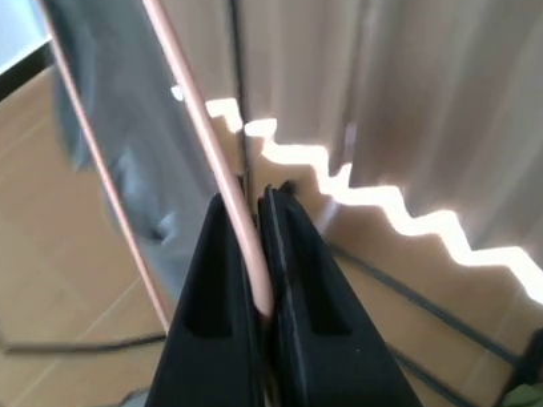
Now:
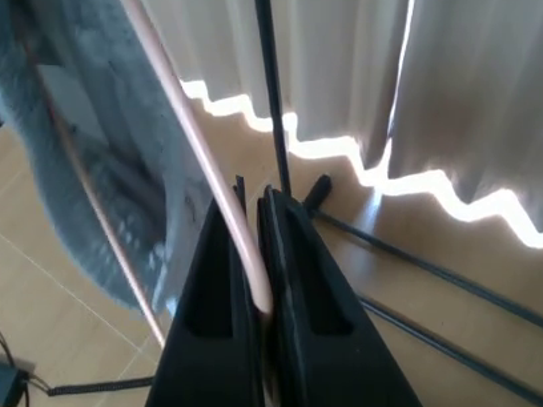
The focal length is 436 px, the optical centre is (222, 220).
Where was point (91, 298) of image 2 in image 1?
[60, 268]
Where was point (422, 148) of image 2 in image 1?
[377, 163]
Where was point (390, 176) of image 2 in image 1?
[351, 185]
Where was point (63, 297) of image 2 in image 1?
[34, 264]
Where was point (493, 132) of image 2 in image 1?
[435, 154]
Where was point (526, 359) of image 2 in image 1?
[444, 360]
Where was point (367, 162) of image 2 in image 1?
[332, 171]
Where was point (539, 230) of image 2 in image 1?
[472, 249]
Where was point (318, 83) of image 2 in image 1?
[290, 94]
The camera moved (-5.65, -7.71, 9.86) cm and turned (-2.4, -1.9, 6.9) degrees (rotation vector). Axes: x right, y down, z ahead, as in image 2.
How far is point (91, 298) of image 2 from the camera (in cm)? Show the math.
In image 1: (60, 268)
Lens distortion: small
With the camera's turn undone = (60, 268) rotated by (2.4, 1.9, -6.9) degrees = (83, 267)
Shift in y = 267 - 298 = -31 px
Pixels from centre = 267 - 220 = 47 px
Depth = (focal length * move down - pixels from centre * move ahead) / shift = (436 * (-7.71) - 47 * 9.86) / (-31) = (-3361.56 - 463.42) / (-31) = -3824.98 / (-31) = 123.4 cm
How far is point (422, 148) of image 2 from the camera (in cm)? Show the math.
In image 1: (377, 163)
Lens distortion: small
With the camera's turn undone = (377, 163) rotated by (2.4, 1.9, -6.9) degrees = (385, 124)
Shift in x = 385 - 422 = -37 px
Pixels from centre = 385 - 222 = 163 px
Depth = (focal length * move right - pixels from centre * move ahead) / shift = (436 * (-5.65) - 163 * 9.86) / (-37) = (-2463.4 - 1607.18) / (-37) = -4070.58 / (-37) = 110.0 cm
